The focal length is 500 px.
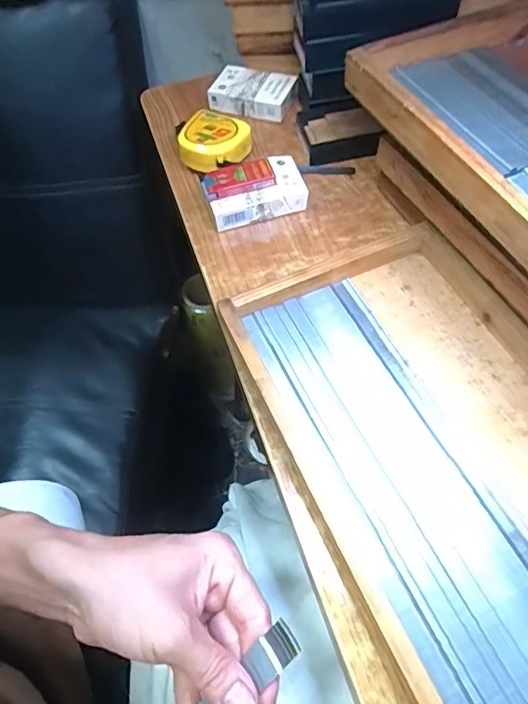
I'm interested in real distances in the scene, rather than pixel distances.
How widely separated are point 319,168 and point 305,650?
1.406ft

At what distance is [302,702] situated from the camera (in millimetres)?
349

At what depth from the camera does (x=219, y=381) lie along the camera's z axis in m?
1.18

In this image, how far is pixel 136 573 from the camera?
275 millimetres

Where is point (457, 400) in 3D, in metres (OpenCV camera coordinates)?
(0.141, 0.035, 0.364)

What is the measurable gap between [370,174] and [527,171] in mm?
200

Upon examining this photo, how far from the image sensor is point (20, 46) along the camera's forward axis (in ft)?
2.19

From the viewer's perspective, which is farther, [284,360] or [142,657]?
[284,360]

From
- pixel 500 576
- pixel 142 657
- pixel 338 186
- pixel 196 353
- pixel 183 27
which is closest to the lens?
pixel 142 657

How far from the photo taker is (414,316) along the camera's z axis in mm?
403

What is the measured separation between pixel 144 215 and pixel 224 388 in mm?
445

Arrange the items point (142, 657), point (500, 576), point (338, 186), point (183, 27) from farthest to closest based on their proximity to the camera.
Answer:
point (183, 27)
point (338, 186)
point (500, 576)
point (142, 657)

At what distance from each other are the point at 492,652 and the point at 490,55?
43.1cm

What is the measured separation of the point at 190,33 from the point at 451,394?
26.21 inches

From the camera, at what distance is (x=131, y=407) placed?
79.3cm

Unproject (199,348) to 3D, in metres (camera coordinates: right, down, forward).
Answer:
(-0.145, -0.008, 1.128)

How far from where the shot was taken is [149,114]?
1.887ft

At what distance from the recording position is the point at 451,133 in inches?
12.74

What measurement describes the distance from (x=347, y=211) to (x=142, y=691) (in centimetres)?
44.2

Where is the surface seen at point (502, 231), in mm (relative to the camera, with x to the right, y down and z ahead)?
(143, -72, 299)

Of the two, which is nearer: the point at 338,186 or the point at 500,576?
the point at 500,576

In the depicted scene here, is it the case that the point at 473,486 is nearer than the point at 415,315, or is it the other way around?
the point at 473,486

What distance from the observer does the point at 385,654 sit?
285 mm
